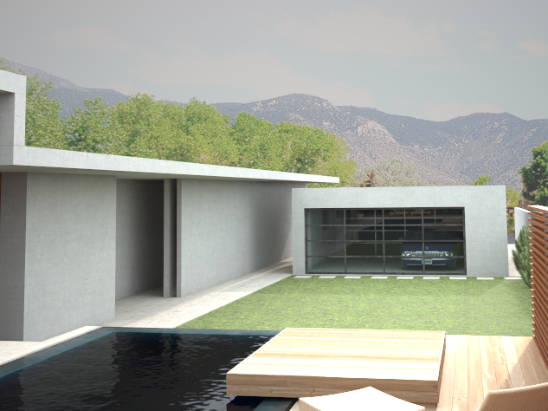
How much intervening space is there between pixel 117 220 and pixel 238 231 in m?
5.76

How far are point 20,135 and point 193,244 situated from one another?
35.5 feet

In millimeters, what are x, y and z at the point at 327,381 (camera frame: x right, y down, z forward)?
(507, 1629, 7352)

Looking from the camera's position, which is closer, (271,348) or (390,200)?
(271,348)

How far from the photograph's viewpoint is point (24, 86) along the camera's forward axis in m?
10.1

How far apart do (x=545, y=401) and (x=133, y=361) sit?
19.1ft

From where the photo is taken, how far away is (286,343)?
8966 mm

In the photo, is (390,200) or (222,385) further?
(390,200)

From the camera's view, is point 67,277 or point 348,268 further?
point 348,268

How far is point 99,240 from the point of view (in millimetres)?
15429

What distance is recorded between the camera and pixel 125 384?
830cm

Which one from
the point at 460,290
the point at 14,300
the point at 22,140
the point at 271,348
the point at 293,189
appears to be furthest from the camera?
the point at 293,189

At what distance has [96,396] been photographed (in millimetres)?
7845

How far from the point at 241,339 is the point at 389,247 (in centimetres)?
1451

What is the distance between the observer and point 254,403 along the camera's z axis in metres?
7.45

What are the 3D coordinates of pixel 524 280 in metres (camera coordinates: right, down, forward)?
(6.74, 2.01, 20.66)

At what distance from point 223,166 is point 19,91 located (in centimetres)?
855

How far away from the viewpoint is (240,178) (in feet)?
67.4

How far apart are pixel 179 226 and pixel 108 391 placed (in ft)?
38.8

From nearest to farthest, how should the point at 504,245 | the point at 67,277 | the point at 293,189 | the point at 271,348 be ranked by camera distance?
the point at 271,348, the point at 67,277, the point at 504,245, the point at 293,189

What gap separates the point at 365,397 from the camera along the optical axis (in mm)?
6474

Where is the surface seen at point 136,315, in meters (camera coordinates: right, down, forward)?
(-2.93, 2.31, 16.92)

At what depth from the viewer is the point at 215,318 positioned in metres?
16.3
